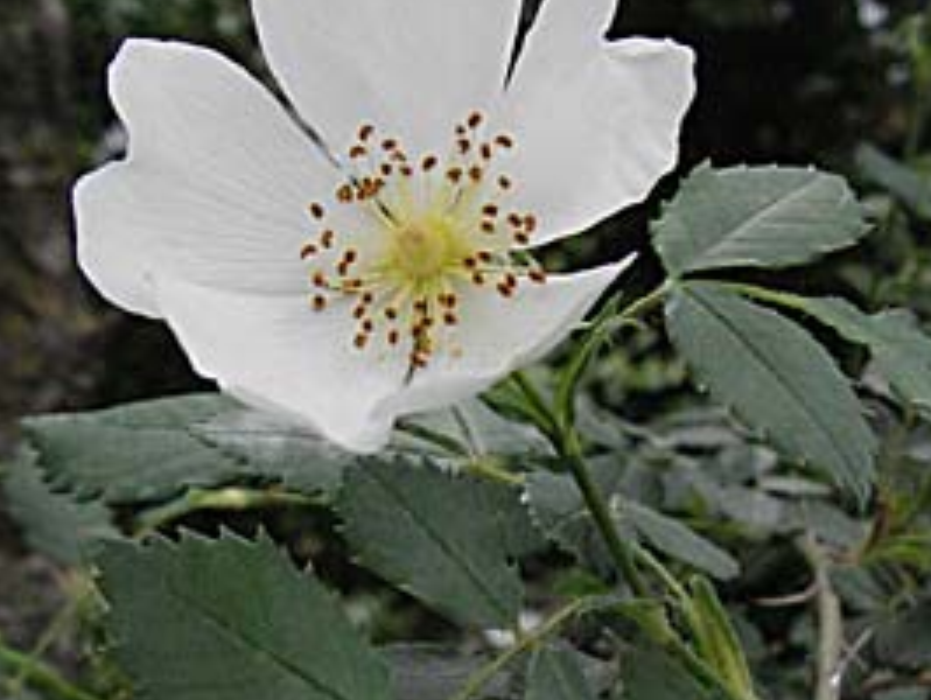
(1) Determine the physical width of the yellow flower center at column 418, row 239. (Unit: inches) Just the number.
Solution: 0.7
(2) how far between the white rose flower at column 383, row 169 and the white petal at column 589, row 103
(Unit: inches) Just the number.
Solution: 1.0
